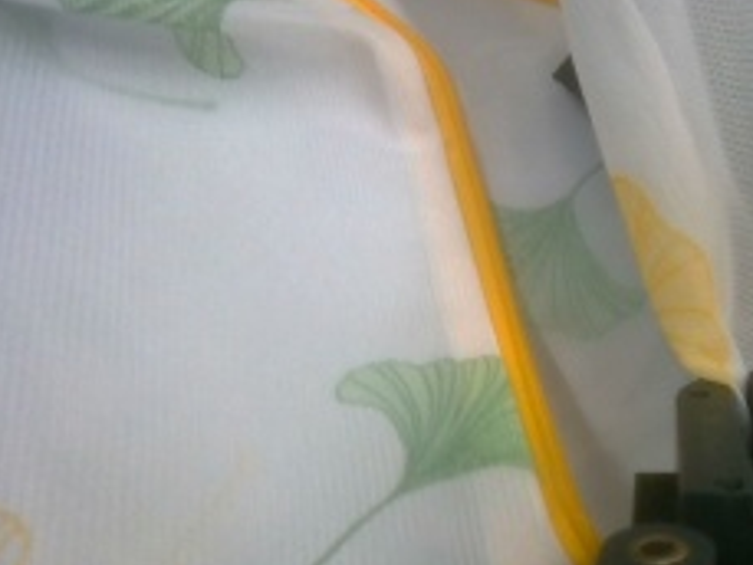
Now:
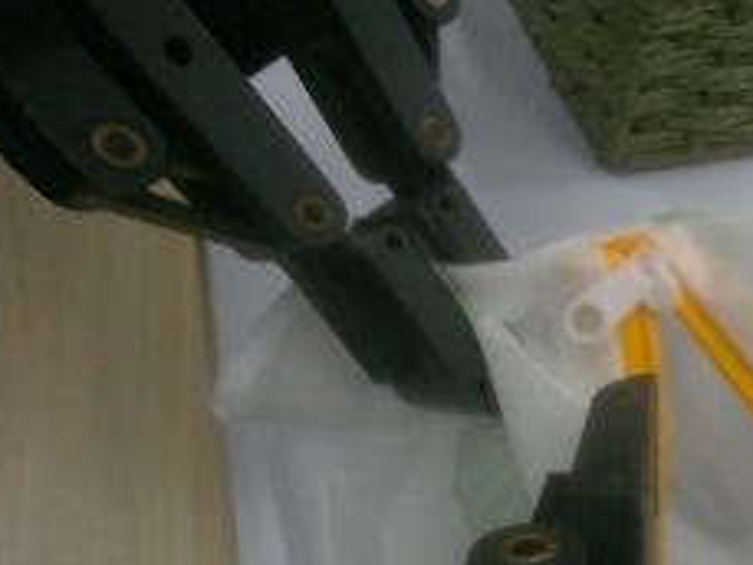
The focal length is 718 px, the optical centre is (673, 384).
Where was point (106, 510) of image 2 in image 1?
out of view
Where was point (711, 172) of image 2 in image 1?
out of view
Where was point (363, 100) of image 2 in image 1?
moved
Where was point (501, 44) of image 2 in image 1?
out of view
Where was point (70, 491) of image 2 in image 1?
out of view
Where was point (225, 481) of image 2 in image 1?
out of view
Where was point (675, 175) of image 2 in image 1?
out of view
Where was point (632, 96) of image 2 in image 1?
out of view
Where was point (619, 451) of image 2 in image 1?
on the gripper
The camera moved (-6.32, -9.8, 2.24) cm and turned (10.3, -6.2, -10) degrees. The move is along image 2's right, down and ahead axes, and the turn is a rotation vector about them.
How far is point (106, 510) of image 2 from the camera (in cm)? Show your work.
In image 1: out of view, so can't triangulate
Depth ≈ 15.3 cm
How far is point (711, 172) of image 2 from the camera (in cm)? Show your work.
In image 1: out of view, so can't triangulate
Depth ≈ 23.4 cm
